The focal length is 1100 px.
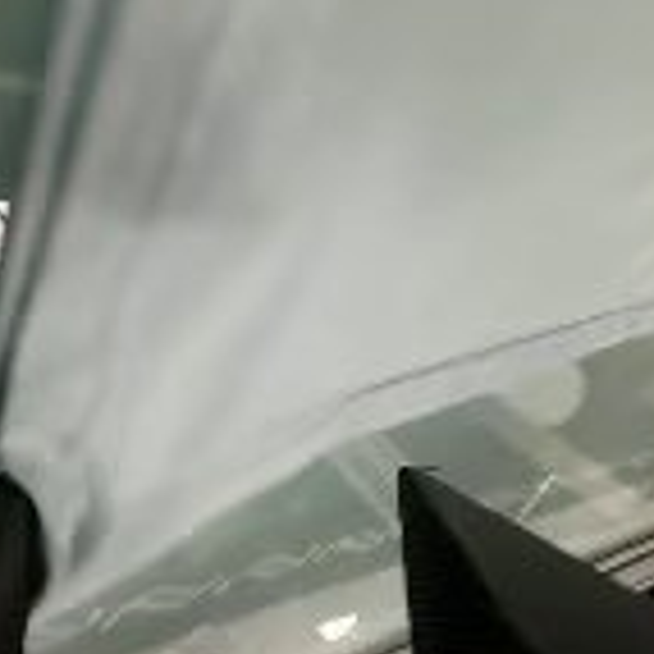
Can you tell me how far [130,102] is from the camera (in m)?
0.144

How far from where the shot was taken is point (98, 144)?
144mm

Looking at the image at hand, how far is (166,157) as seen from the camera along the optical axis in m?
0.155

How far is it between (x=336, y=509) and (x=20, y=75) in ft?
0.530

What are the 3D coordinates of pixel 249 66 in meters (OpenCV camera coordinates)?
(-0.011, -0.037, 0.154)

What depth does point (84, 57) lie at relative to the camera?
13.4cm

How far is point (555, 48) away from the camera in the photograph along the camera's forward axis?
0.200 meters

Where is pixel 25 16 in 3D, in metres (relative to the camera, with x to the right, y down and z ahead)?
(-0.035, -0.036, 0.126)

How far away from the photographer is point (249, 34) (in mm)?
150

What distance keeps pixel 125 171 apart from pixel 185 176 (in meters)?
0.011

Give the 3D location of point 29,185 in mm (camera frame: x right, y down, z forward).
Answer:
(-39, -19, 141)

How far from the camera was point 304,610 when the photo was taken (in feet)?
0.975

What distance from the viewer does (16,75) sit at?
0.130 m

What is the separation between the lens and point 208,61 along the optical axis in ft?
0.487
